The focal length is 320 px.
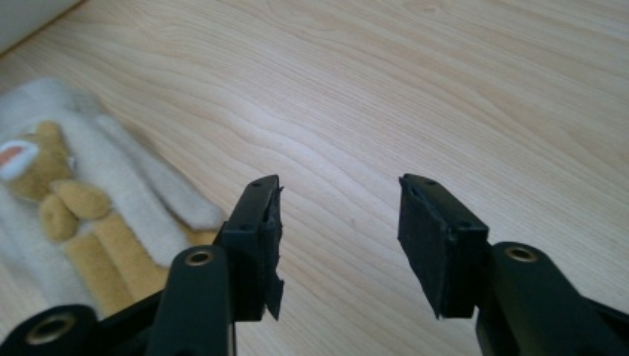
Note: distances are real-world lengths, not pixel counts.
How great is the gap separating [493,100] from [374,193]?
11.4cm

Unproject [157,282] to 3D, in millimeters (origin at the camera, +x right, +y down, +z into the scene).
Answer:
(-80, 54, 166)

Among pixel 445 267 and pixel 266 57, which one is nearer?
pixel 445 267

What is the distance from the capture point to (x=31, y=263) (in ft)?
0.56

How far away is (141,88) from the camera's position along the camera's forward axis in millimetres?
267

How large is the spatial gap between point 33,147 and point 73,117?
0.117 ft

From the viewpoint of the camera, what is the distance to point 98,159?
19.3 cm

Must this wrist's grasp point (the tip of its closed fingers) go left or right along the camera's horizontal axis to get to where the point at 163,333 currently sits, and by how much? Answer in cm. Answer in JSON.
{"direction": "left", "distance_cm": 3.2}

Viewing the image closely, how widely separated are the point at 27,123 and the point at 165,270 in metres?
0.13

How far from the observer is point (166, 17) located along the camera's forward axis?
0.31 meters

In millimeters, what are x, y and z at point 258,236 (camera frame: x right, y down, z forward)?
(-12, 13, 72)

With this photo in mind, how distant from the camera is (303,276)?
185 millimetres

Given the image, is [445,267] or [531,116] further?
[531,116]

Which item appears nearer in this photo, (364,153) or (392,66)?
(364,153)

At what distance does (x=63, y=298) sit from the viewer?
0.551 ft

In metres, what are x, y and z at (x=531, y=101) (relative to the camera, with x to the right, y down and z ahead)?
(0.154, -0.054, 0.226)

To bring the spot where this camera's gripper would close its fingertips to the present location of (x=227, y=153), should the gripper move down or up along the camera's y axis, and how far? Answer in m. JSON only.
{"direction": "up", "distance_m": 0.024}

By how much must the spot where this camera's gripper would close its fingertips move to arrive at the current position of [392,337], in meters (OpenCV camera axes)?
(0.032, 0.076, 0.054)

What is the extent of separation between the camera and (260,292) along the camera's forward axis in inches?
2.88

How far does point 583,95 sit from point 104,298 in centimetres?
32.4

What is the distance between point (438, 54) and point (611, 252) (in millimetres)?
172

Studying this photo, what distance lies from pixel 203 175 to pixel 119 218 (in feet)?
0.19

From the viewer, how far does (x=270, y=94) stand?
25.1 centimetres

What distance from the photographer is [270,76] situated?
259mm

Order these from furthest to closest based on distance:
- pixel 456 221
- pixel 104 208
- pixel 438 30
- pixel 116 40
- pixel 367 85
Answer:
pixel 116 40 → pixel 438 30 → pixel 367 85 → pixel 104 208 → pixel 456 221

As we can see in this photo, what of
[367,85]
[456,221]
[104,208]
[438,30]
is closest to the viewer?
[456,221]

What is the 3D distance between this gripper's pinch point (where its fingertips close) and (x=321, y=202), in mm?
94
